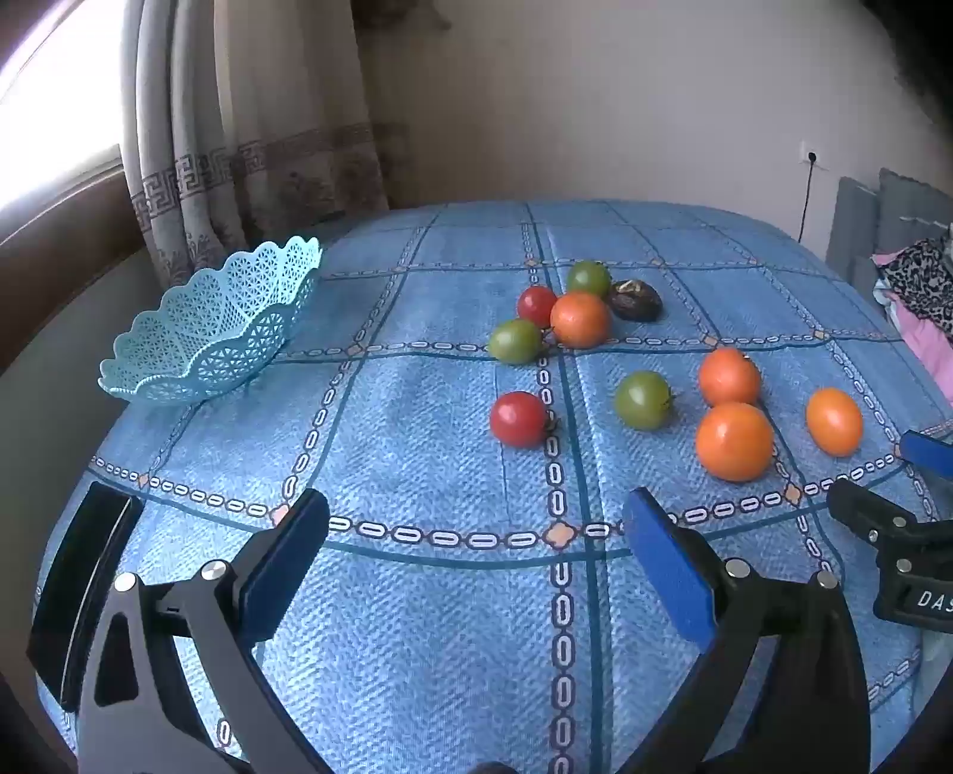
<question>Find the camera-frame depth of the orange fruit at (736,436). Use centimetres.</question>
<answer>About 12.8 cm.</answer>
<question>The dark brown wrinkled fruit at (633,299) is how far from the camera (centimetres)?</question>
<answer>Looks like 23.5 cm.</answer>
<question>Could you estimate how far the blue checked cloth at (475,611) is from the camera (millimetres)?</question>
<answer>Looks like 119 mm.</answer>
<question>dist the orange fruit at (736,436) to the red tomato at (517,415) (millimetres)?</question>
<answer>Somewhere around 101 mm.</answer>
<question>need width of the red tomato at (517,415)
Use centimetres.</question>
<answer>Around 2.6 cm across.</answer>
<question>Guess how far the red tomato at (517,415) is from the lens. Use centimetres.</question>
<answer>Close to 16.5 cm.</answer>
